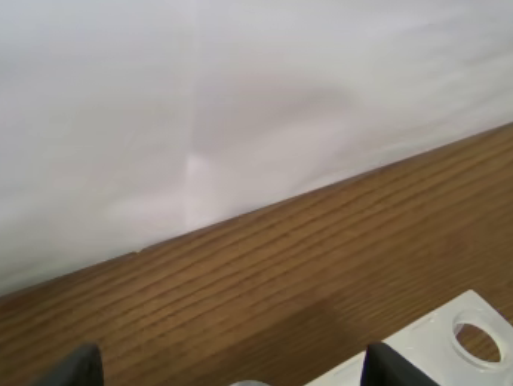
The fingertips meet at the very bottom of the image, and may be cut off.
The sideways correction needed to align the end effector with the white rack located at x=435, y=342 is 6 cm right.
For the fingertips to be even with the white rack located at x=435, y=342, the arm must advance 5 cm.
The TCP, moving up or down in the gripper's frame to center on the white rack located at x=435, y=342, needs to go 3 cm down.
